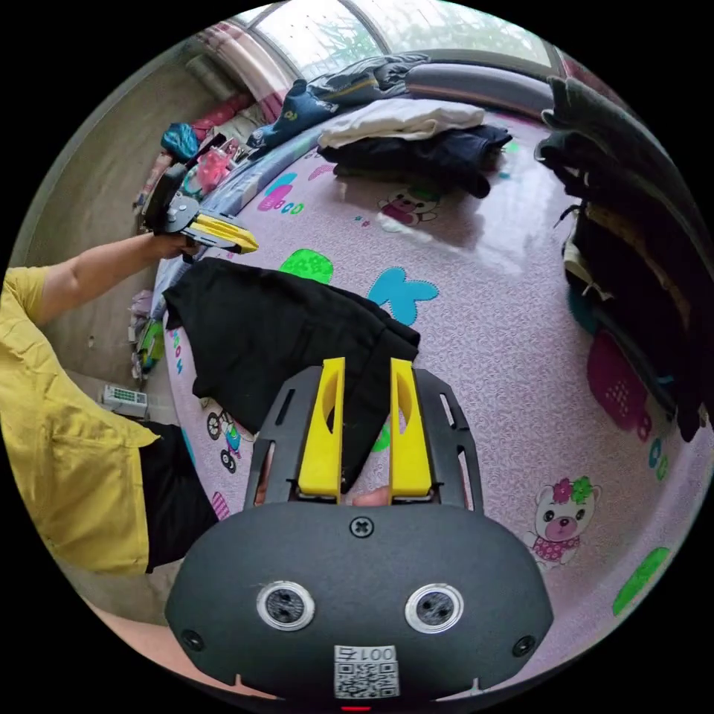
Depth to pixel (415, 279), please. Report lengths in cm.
About 24.9cm.
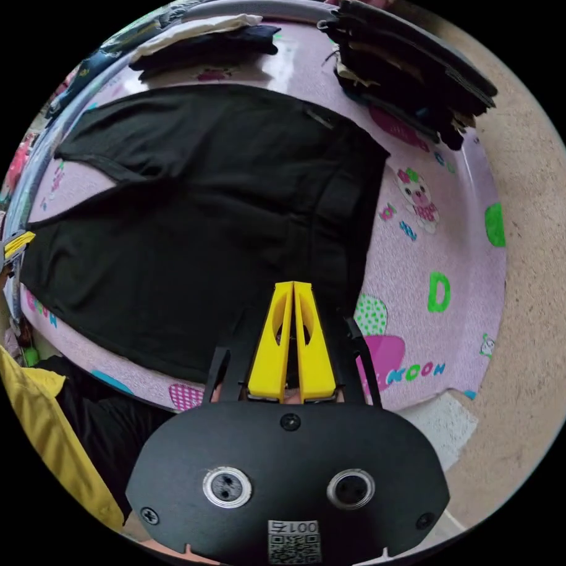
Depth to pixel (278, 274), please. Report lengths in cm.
About 19.7cm.
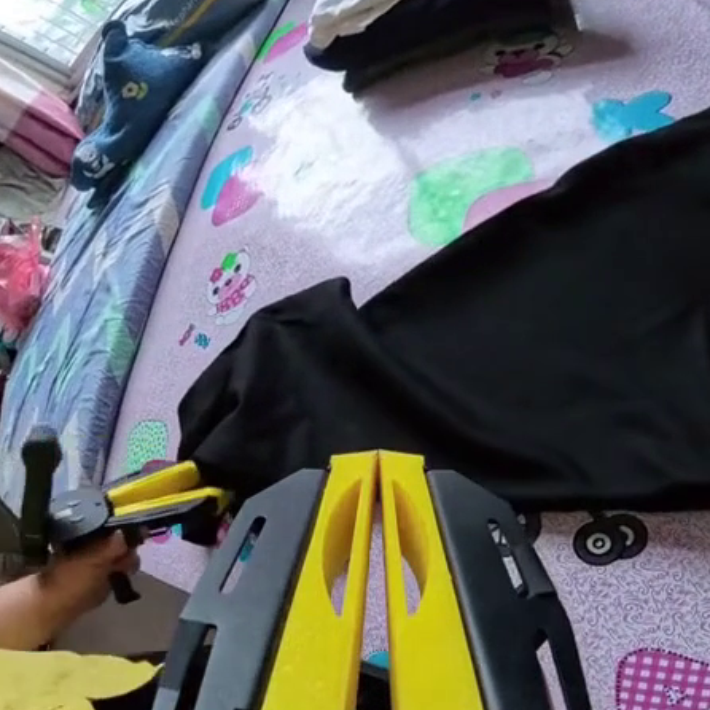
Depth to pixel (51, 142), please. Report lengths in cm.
About 185.0cm.
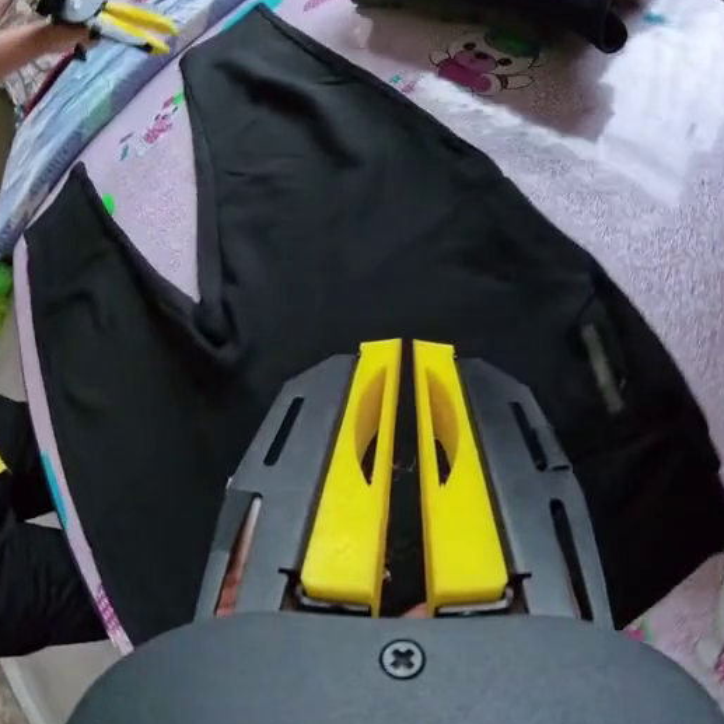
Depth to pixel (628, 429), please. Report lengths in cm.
About 18.4cm.
